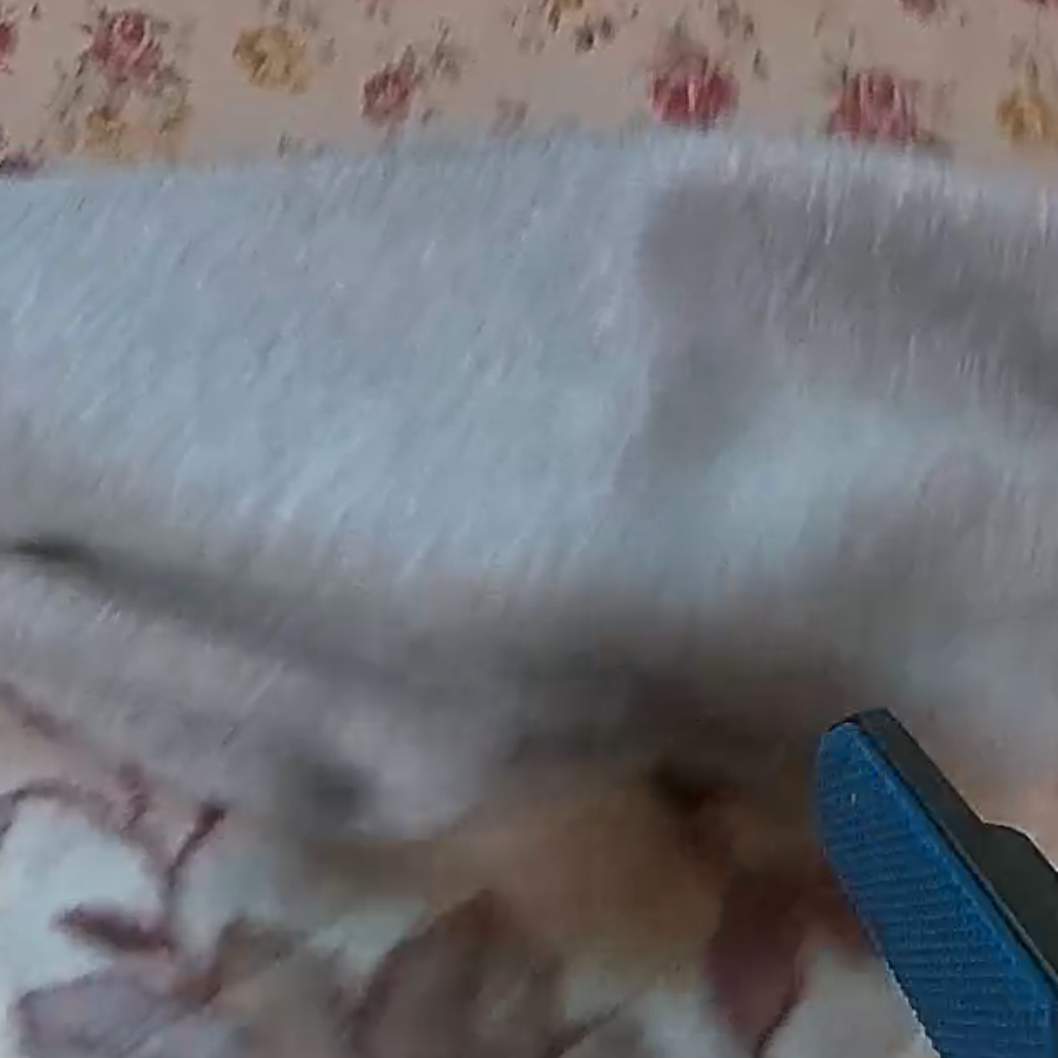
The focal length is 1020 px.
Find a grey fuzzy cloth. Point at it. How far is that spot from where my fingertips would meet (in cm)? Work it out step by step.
Where the fingertips would meet: at (401, 697), depth ≈ 12.9 cm
Grey fuzzy cloth: at (366, 490), depth ≈ 19.7 cm
Forward = object depth - fingertip depth = 19.7 - 12.9 = 6.8 cm
Right of the fingertips ≈ -0.6 cm
Down from the fingertips ≈ -2.2 cm
Distance = √(forward² + right² + down²) = √(6.8² + (-0.6)² + (-2.2)²) = 7.2 cm
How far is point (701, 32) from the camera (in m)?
0.305
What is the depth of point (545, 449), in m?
0.201
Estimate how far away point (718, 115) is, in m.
0.307
